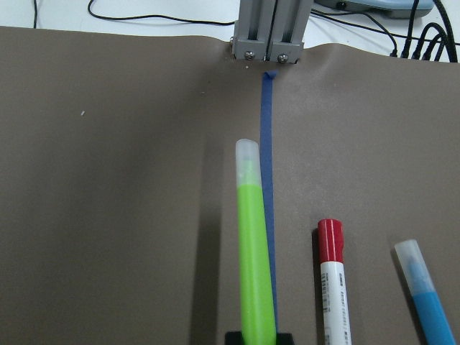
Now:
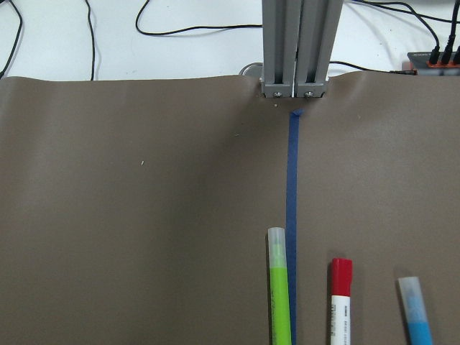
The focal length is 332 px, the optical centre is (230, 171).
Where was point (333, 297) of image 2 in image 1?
[323, 264]
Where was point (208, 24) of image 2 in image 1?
[168, 16]
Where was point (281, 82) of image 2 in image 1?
[255, 38]
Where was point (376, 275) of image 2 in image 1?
[368, 243]
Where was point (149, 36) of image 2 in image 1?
[101, 19]
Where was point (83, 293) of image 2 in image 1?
out of view
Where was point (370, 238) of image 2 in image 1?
[357, 202]
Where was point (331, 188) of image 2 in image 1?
[311, 151]
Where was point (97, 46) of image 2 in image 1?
[39, 22]
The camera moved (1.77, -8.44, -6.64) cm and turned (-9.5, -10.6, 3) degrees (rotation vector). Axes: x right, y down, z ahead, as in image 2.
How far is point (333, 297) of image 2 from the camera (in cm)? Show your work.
In image 1: (323, 264)
Lens distortion: small
With the camera's turn undone = (323, 264) rotated by (9.5, 10.6, -3) degrees = (393, 204)
Disparity in y = 204 − 297 = -93 px
Pixels from centre = 204 − 171 = 33 px
Depth = (focal length × move down − pixels from centre × move ahead) / disparity = (332 × (-8.44) − 33 × (-6.64)) / (-93) = (-2802.08 − (-219.12)) / (-93) = -2582.96 / (-93) = 27.8 cm
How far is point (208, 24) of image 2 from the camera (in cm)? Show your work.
In image 1: (168, 16)
Lens distortion: small
With the camera's turn undone = (168, 16) rotated by (9.5, 10.6, -3) degrees = (217, -51)
Disparity in y = -51 − 24 = -75 px
Pixels from centre = -51 − 171 = -222 px
Depth = (focal length × move down − pixels from centre × move ahead) / disparity = (332 × (-8.44) − (-222) × (-6.64)) / (-75) = (-2802.08 − 1474.08) / (-75) = -4276.16 / (-75) = 57.0 cm
